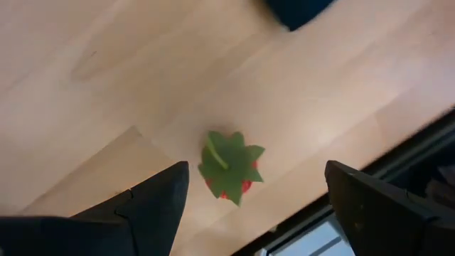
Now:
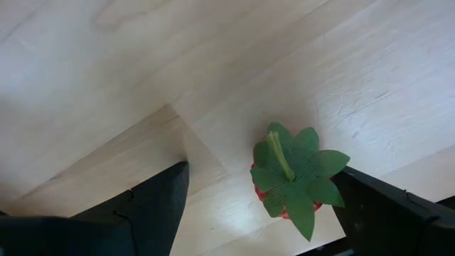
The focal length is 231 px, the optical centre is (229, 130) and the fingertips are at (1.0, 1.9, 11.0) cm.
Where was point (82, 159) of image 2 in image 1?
[71, 173]
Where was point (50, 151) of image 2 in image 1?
[43, 169]
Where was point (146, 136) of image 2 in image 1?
[119, 151]
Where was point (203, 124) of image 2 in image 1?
[161, 137]
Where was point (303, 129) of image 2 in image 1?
[233, 133]
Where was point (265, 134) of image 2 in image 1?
[206, 140]
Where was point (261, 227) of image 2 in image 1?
[220, 216]
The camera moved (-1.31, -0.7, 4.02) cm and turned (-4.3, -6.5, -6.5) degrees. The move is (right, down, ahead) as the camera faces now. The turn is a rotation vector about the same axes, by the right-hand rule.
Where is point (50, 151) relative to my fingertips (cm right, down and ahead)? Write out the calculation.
Match in image 1: (43, 169)
Lens distortion: small
With the camera's turn undone = (43, 169) rotated by (4.3, 6.5, 6.5) degrees = (82, 131)
Disparity in x = 82 - 50 = 32 px
Pixels from centre = 82 - 229 = -147 px
Depth = (focal length × move right - pixels from centre × move ahead) / disparity = (231 × (-1.31) - (-147) × 4.02) / 32 = (-302.61 - (-590.94)) / 32 = 288.33 / 32 = 9.0 cm
Right of the camera = (x - centre x) × depth / focal length = (50 - 229) × 9.0 / 231 = -7.0 cm
Down from the camera = (y - centre y) × depth / focal length = (151 - 130) × 9.0 / 231 = 0.8 cm
From the fingertips = (right, down, depth) - fingertips = (-7.0, 0.8, 9.0) - (1.0, 1.9, 11.0) = (-8.0, -1.1, -2.0) cm
Between the fingers? no
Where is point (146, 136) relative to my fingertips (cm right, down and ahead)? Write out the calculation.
Match in image 1: (119, 151)
Lens distortion: small
With the camera's turn undone = (119, 151) rotated by (4.3, 6.5, 6.5) degrees = (149, 123)
Disparity in y = 123 - 136 = -13 px
Pixels from centre = 123 - 130 = -7 px
Depth = (focal length × move down - pixels from centre × move ahead) / disparity = (231 × (-0.7) - (-7) × 4.02) / (-13) = (-161.7 - (-28.14)) / (-13) = -133.56 / (-13) = 10.3 cm
Right of the camera = (x - centre x) × depth / focal length = (146 - 229) × 10.3 / 231 = -3.7 cm
Down from the camera = (y - centre y) × depth / focal length = (136 - 130) × 10.3 / 231 = 0.3 cm
From the fingertips = (right, down, depth) - fingertips = (-3.7, 0.3, 10.3) - (1.0, 1.9, 11.0) = (-4.7, -1.6, -0.7) cm
Between the fingers? maybe
